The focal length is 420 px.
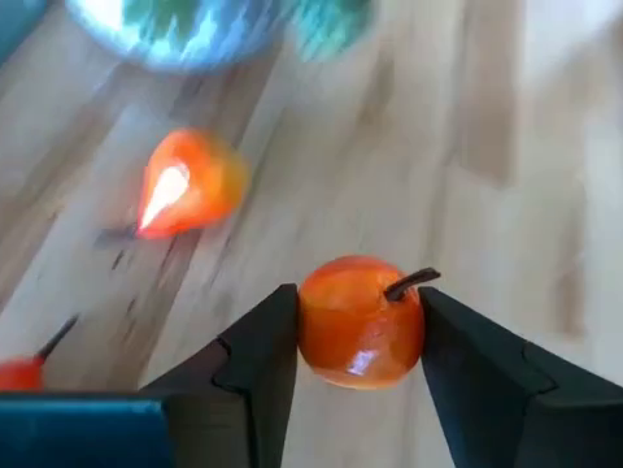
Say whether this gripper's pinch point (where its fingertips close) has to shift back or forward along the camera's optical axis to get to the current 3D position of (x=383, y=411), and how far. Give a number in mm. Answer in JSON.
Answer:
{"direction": "forward", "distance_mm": 41}

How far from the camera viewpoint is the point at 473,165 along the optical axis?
8.11 inches

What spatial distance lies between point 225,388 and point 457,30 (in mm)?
245

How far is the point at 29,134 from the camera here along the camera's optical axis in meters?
0.14

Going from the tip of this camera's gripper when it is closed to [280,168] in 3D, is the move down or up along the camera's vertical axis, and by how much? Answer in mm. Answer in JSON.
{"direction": "up", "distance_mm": 46}

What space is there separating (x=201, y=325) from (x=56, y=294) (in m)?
0.04

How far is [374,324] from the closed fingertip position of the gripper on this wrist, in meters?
0.02

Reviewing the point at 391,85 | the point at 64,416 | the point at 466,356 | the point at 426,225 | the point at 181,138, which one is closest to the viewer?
the point at 64,416

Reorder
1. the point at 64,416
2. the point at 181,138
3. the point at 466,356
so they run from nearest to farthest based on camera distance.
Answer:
the point at 64,416
the point at 466,356
the point at 181,138

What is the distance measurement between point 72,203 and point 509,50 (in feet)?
0.81

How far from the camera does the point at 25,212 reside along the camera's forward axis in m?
0.13

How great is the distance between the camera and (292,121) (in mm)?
179

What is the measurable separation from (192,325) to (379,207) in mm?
89

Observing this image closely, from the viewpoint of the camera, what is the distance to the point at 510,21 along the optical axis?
0.853 ft

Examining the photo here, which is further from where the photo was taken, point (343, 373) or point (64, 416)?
point (343, 373)

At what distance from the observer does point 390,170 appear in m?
0.19

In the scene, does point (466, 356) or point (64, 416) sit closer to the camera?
point (64, 416)

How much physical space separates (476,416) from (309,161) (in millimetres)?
124

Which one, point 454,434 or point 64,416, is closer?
point 64,416

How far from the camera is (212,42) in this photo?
14.6cm

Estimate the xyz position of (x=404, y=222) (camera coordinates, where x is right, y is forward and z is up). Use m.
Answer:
(0.040, 0.180, 0.005)

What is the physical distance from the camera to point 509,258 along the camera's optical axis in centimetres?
19.4

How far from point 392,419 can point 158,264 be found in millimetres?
99

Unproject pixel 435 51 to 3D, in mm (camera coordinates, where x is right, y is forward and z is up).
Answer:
(67, 225, 98)

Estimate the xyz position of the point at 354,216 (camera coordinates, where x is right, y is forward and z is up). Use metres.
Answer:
(0.018, 0.173, 0.007)

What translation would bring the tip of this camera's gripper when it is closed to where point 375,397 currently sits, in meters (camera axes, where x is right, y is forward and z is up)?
(0.012, 0.041, -0.039)

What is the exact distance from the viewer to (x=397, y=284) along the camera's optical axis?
0.09 m
